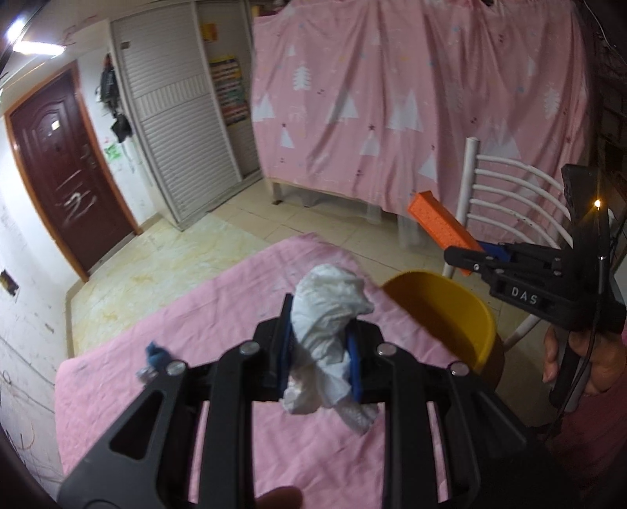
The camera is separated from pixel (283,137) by 147 centimeters.
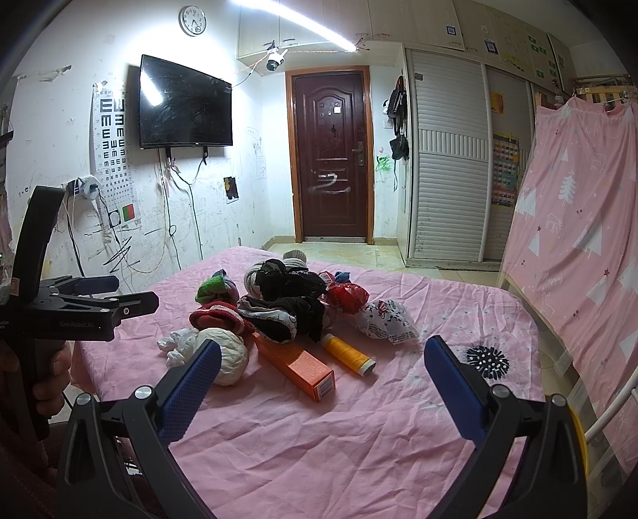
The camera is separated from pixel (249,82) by 179 centimeters.
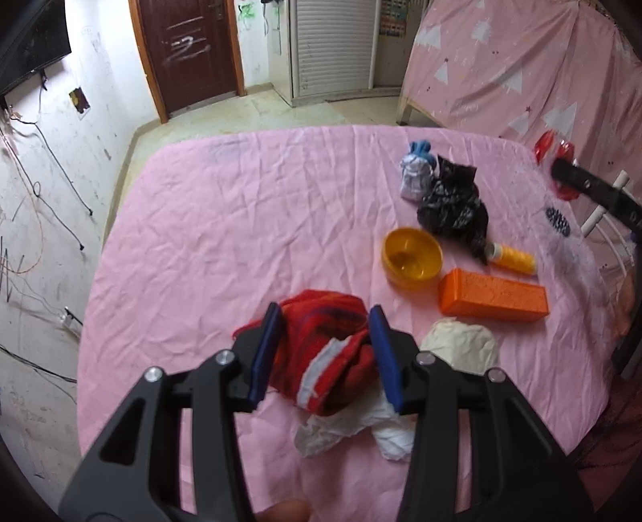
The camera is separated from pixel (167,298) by 15 centimeters.
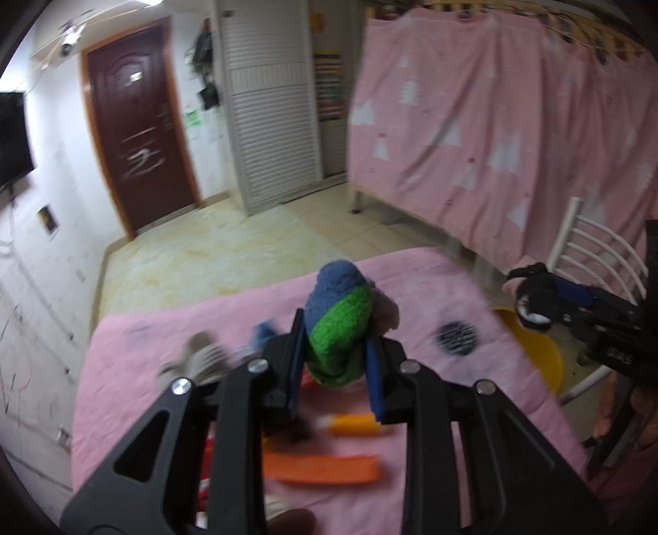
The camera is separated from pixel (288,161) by 203 centimeters.
